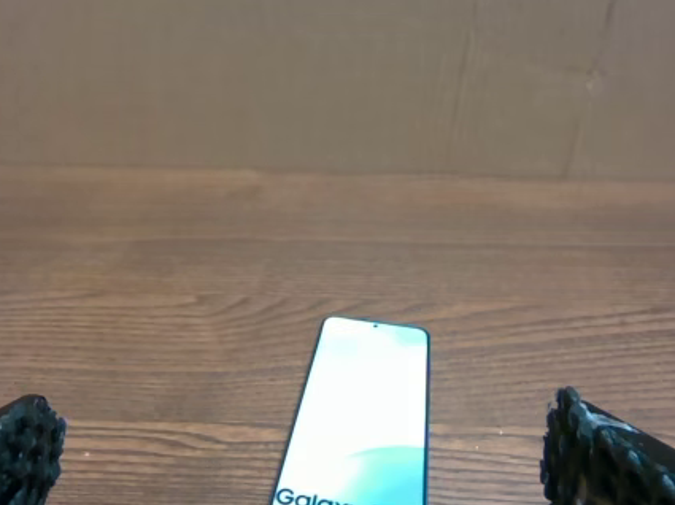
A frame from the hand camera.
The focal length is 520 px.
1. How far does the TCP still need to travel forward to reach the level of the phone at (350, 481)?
~0.108 m
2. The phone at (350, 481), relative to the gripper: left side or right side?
right
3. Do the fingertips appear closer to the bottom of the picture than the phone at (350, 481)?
no
